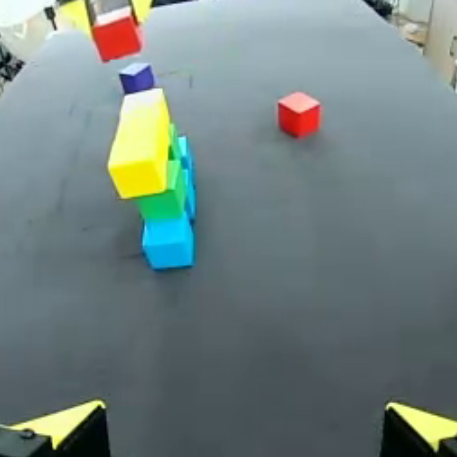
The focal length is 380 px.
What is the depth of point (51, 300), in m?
0.28
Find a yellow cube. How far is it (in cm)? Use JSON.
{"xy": [139, 152], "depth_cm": 22.7}
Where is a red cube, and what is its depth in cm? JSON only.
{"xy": [114, 27], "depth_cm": 21.5}
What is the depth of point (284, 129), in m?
0.37
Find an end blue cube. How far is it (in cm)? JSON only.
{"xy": [167, 239], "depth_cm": 26.1}
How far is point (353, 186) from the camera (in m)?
0.32
